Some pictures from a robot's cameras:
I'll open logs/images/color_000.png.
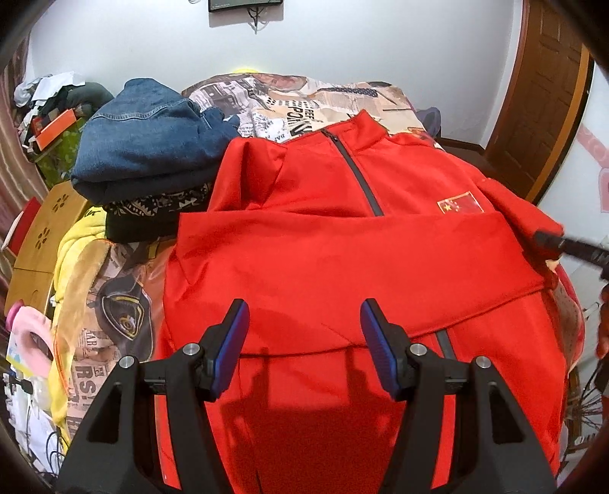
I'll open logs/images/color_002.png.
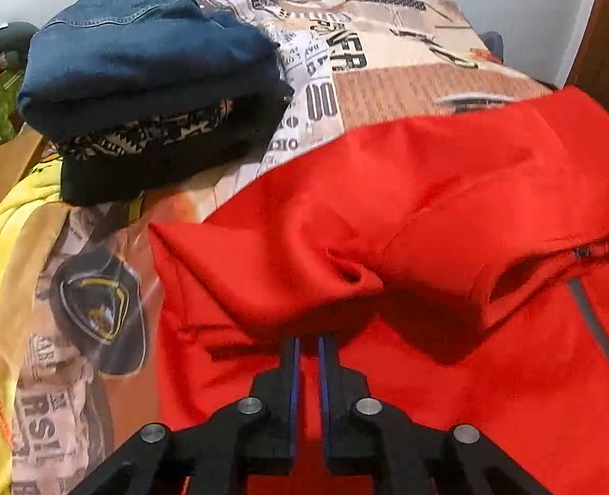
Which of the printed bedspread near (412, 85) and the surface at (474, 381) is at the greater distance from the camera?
the printed bedspread near (412, 85)

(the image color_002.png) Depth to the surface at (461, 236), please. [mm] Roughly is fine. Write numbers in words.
one hundred twenty-four millimetres

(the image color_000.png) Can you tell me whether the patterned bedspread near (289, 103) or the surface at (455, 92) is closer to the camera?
the patterned bedspread near (289, 103)

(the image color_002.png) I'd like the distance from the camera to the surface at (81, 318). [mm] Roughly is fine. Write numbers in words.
two hundred thirty-one millimetres

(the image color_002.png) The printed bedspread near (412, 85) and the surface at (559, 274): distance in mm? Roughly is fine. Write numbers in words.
two hundred forty-one millimetres

